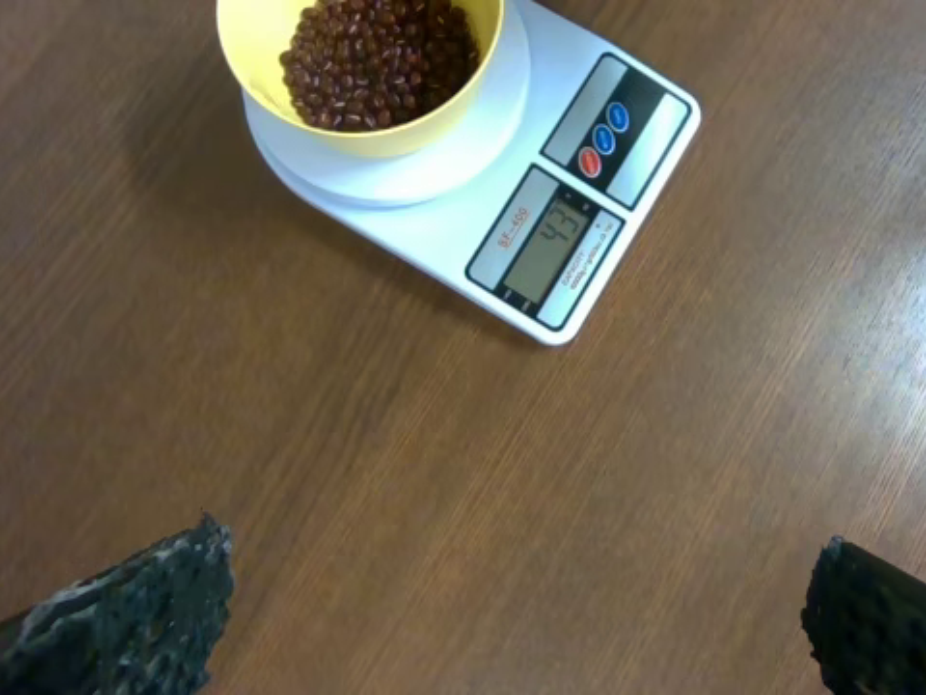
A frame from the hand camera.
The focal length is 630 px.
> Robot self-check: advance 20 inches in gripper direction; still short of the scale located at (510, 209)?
no
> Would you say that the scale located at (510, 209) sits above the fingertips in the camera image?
Yes.
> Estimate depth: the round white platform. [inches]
Roughly 11.8 inches from the viewpoint.
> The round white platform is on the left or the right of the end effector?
Left!
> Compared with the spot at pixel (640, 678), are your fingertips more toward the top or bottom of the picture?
The fingertips are closer to the top edge than the spot at pixel (640, 678).
